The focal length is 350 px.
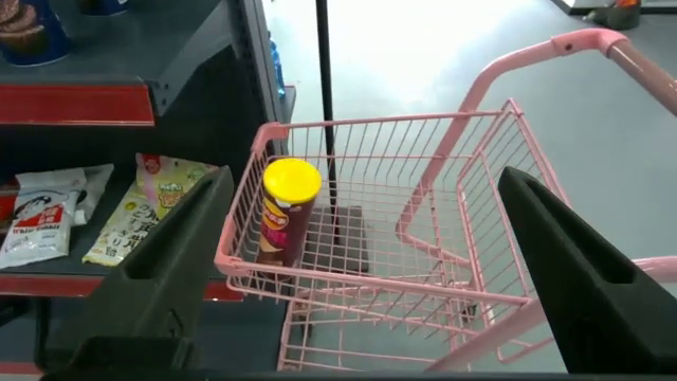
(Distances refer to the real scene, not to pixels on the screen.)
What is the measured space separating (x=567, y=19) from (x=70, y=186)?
324.7 centimetres

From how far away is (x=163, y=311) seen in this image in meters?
0.075

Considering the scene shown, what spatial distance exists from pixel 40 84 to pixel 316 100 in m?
1.664

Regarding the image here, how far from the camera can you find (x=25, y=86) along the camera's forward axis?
0.366 metres

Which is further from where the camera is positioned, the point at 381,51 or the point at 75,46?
the point at 381,51

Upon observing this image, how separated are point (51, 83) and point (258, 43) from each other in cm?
36.6

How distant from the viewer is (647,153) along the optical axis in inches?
65.46

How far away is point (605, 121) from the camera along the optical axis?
182.5 cm

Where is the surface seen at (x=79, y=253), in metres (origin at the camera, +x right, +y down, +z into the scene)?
(-0.522, 0.124, 0.708)

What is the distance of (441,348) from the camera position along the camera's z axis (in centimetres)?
103.2

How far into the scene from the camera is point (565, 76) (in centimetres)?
209.5

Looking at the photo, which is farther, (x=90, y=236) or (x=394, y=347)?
(x=394, y=347)

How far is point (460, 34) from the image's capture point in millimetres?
2513

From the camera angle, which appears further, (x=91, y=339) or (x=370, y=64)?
(x=370, y=64)

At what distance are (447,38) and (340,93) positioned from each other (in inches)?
40.01

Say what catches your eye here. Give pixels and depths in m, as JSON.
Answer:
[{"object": "canister", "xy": [282, 212], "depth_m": 0.414}, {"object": "cart", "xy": [590, 42], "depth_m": 0.536}]

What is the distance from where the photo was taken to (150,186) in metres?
0.633

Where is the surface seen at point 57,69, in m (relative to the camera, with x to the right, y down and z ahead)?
(-0.302, -0.134, 0.378)
